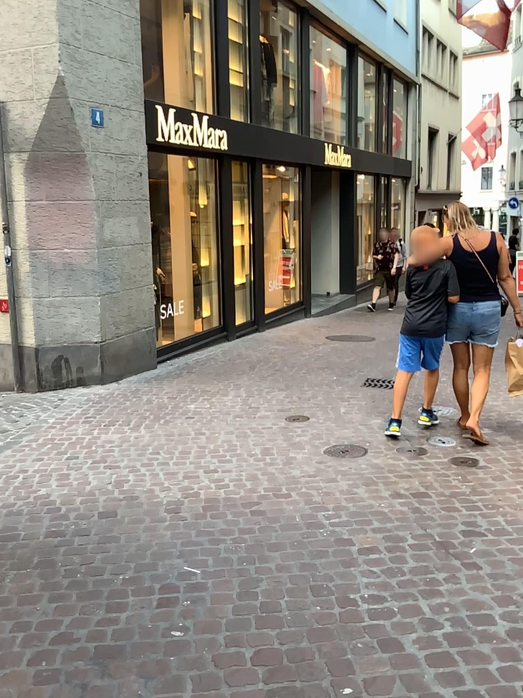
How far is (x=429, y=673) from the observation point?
229 cm

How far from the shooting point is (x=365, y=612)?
8.74ft

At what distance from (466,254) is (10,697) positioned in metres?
3.71

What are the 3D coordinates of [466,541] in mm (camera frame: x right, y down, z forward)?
(920, 860, 3266)

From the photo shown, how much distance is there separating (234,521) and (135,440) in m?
1.64

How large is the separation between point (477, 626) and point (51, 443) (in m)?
3.25

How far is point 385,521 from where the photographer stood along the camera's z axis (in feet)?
11.6

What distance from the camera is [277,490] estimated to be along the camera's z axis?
3996 millimetres

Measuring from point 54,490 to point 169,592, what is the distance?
1424 millimetres

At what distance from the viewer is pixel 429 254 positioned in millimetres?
4808

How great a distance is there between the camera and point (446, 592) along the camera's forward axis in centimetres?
280

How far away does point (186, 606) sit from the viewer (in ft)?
8.97

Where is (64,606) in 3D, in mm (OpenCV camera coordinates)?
(-734, 956, 2754)

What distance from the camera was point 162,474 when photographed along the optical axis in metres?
4.28

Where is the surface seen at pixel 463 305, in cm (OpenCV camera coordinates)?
(136, -30, 482)

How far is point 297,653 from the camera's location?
2.41 m

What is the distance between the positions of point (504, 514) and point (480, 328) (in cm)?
160
